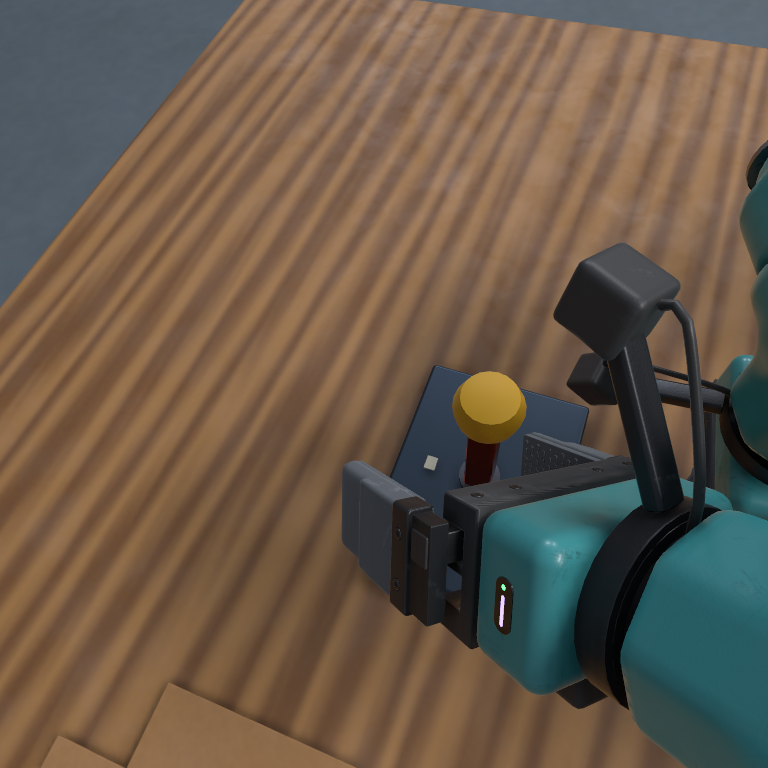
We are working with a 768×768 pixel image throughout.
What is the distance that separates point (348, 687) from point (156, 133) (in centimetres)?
57.1

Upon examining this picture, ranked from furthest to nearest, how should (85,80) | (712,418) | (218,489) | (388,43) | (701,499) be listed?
(85,80) → (388,43) → (218,489) → (712,418) → (701,499)

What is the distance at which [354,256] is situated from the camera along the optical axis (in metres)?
0.567

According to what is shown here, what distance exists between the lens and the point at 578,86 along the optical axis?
654mm

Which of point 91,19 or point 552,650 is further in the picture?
point 91,19

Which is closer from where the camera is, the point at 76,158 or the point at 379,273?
the point at 379,273

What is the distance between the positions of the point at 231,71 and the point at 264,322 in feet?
1.150

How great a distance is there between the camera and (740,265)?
1.735 ft

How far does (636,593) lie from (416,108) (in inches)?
23.00

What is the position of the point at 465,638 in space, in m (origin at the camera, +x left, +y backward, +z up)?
(-0.029, -0.225, -0.090)

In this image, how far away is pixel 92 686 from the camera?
0.409 meters

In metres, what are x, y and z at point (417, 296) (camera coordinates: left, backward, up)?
(-0.028, -0.540, 0.074)

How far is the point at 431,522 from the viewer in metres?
0.219

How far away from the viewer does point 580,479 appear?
0.801ft

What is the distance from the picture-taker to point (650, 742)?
14.56 inches

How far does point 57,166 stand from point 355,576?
77.36 inches

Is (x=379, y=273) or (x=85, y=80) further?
(x=85, y=80)

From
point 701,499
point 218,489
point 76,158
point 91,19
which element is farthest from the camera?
point 91,19

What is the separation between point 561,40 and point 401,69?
0.177 metres

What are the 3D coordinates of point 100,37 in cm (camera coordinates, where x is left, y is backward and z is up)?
(100.4, -226.0, 122.7)

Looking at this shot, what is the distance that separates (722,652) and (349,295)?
429 mm

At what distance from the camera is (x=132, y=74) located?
2138 millimetres

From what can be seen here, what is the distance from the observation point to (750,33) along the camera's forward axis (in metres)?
1.987
